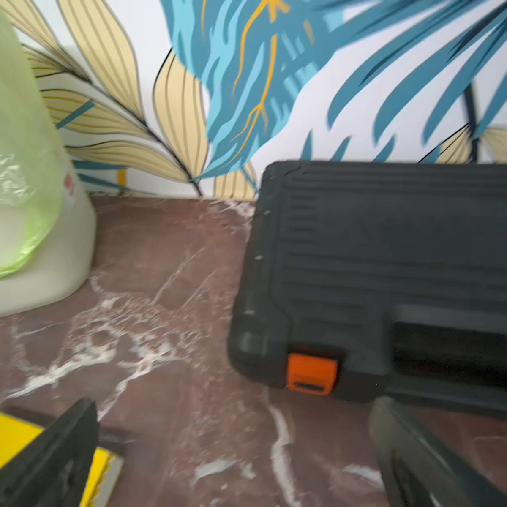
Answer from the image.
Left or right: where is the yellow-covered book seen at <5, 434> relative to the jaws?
Left, as far as I can tell.

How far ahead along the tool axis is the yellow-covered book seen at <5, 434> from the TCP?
Something like 98 millimetres.

